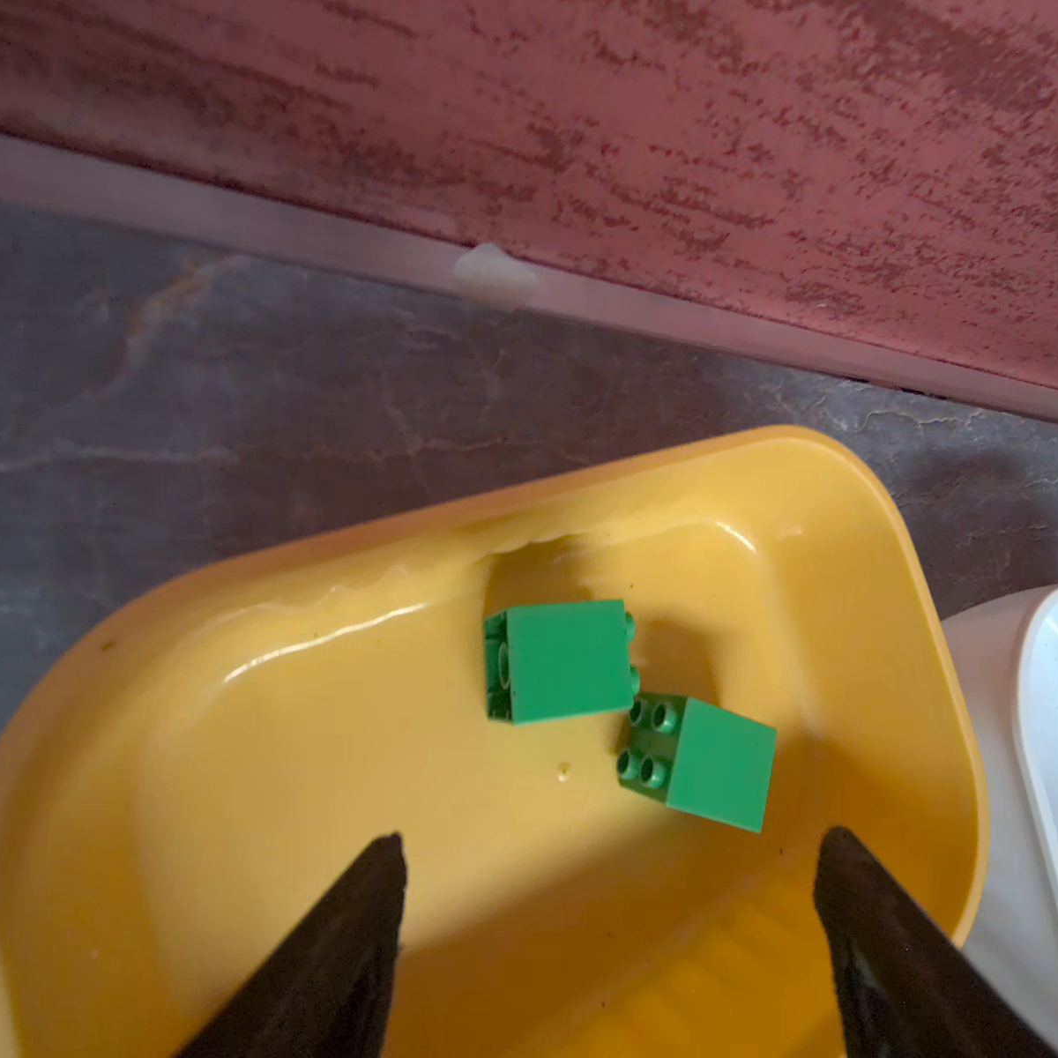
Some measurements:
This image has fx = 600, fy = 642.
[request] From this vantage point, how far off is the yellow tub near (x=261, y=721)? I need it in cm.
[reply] 16.7 cm
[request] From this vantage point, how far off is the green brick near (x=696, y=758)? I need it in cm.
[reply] 18.9 cm
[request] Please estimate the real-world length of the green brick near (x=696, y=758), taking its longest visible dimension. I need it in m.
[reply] 0.048 m
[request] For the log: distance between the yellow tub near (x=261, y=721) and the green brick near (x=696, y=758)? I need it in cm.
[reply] 12.9 cm
